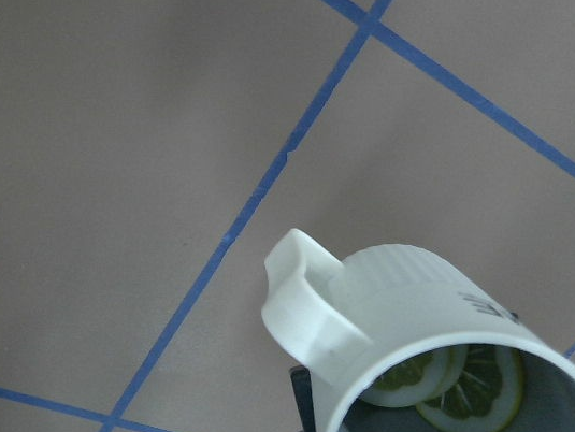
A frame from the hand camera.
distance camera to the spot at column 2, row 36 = 294 mm
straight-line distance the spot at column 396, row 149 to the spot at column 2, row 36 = 274 mm
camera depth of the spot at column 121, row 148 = 339 mm
